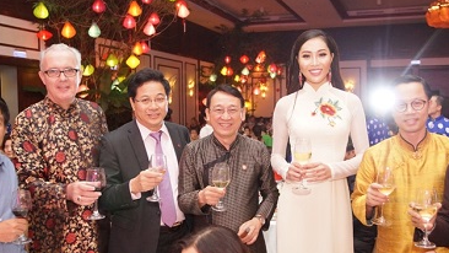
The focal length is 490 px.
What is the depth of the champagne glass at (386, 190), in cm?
169.0
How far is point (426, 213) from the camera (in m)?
1.586
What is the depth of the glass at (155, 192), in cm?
194.0
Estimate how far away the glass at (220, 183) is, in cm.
194.0
